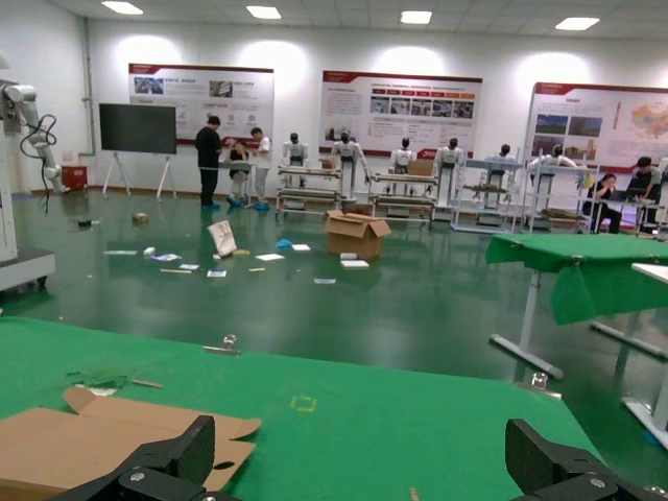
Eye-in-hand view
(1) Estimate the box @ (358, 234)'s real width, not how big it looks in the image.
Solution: 405mm
